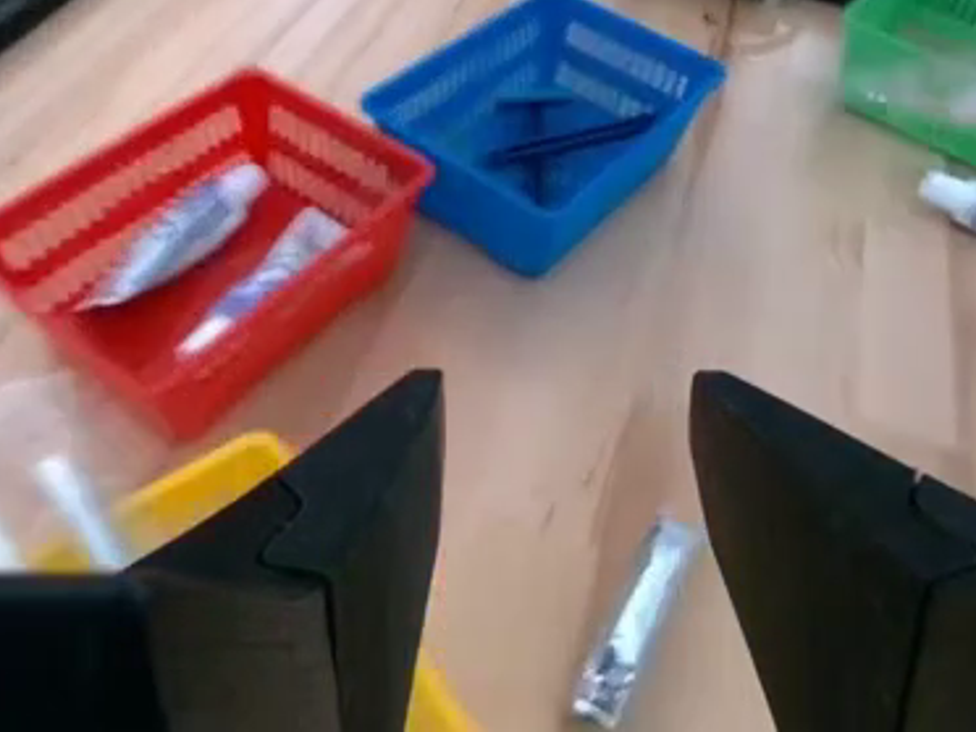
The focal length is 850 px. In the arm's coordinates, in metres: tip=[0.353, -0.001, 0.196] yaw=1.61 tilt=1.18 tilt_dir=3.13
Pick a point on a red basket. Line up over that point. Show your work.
Red basket: pixel (187, 247)
Spot straight below the gripper: below the picture
Error right in the picture ≈ -0.122 m
Error up in the picture ≈ 0.198 m
Picture right, in the arm's axes = (cos(yaw), sin(yaw)) = (cos(1.61), sin(1.61)) = (-0.039, 0.999)
Picture up, in the arm's axes = (-sin(yaw), cos(yaw)) = (-0.999, -0.039)
Move = error right · picture right + error up · picture up = -0.122 · (-0.039, 0.999) + 0.198 · (-0.999, -0.039) = (-0.193, -0.130) m
New position = tip + move = (0.353, -0.001) + (-0.193, -0.130) = (0.160, -0.131) m
Distance to move = √((-0.193)² + (-0.130)²) = 0.233 m
Lined up before the move (within 0.02 m)? 0.233 ≥ 0.02, so no
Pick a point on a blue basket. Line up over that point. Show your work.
Blue basket: pixel (544, 119)
Spot straight below the gripper: below the picture
Error right in the picture ≈ 0.034 m
Error up in the picture ≈ 0.319 m
Picture right, in the arm's axes = (cos(yaw), sin(yaw)) = (cos(1.61), sin(1.61)) = (-0.039, 0.999)
Picture up, in the arm's axes = (-sin(yaw), cos(yaw)) = (-0.999, -0.039)
Move = error right · picture right + error up · picture up = 0.034 · (-0.039, 0.999) + 0.319 · (-0.999, -0.039) = (-0.320, 0.022) m
New position = tip + move = (0.353, -0.001) + (-0.320, 0.022) = (0.033, 0.021) m
Distance to move = √((-0.320)² + 0.022²) = 0.321 m
Lined up before the move (within 0.02 m)? 0.321 ≥ 0.02, so no
